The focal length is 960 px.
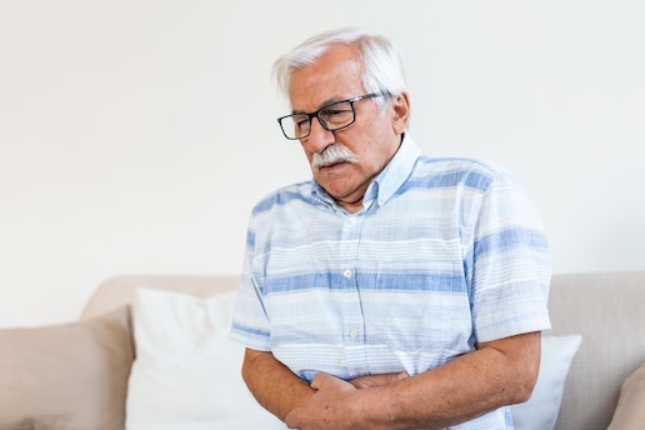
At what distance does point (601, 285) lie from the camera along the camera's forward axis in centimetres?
214

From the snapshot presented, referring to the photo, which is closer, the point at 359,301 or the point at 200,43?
the point at 359,301

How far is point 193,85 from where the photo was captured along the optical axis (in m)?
3.06

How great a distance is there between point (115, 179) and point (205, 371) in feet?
3.55

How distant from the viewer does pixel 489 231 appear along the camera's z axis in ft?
5.08

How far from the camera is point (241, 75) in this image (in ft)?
9.69

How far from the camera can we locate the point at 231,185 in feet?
9.70

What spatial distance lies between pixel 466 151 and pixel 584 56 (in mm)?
382

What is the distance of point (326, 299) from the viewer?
66.2 inches

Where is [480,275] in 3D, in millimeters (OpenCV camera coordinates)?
(256, 98, 1547)

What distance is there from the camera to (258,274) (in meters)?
1.84

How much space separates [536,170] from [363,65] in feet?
2.88

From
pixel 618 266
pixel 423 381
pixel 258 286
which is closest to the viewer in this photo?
pixel 423 381

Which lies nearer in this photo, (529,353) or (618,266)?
(529,353)

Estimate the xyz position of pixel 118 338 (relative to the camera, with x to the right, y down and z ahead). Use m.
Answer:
(-0.57, 0.34, 2.68)

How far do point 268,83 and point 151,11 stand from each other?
21.6 inches

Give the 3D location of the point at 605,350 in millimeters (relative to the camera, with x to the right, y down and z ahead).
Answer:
(608, 291, 2050)

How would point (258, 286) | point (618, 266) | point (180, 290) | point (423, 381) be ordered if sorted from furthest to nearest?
1. point (180, 290)
2. point (618, 266)
3. point (258, 286)
4. point (423, 381)

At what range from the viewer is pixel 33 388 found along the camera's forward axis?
8.28ft

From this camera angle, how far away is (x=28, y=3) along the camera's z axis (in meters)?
3.48

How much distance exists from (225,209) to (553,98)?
108 centimetres

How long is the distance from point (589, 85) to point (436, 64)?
1.38ft

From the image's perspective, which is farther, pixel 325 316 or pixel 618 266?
pixel 618 266
